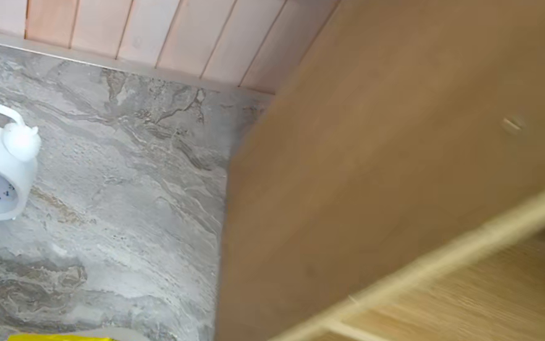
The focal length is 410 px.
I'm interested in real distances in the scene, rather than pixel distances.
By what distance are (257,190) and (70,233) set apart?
0.652 feet

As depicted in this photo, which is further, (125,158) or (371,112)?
(125,158)

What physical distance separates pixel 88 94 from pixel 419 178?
0.398 m

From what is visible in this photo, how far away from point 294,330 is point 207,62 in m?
0.408

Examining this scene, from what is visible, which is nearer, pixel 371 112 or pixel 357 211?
pixel 357 211

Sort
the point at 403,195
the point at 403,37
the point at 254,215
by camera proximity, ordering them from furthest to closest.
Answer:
1. the point at 254,215
2. the point at 403,37
3. the point at 403,195

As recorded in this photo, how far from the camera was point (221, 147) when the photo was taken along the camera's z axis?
56.6cm

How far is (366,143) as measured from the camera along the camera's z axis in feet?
1.061

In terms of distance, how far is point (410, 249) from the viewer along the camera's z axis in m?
0.261

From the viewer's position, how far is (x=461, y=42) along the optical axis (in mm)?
278

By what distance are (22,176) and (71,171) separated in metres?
0.103

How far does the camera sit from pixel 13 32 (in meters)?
0.487

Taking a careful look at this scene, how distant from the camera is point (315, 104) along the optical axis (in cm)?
40.5

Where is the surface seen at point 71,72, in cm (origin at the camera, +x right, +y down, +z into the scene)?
(-26.3, -12.1, 49.9)

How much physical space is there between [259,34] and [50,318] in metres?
0.444

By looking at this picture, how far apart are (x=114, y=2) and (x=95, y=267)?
0.322 meters

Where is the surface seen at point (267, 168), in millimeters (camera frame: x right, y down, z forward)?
(-10, -3, 450)

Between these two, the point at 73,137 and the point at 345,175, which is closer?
the point at 345,175

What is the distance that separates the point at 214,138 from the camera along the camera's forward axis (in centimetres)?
56.9

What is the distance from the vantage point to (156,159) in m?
0.498

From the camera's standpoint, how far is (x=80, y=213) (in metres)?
0.408

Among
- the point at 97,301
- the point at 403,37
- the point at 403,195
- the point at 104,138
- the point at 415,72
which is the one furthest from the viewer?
the point at 104,138

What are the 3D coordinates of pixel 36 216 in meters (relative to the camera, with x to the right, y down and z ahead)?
(-0.239, 0.046, 0.381)
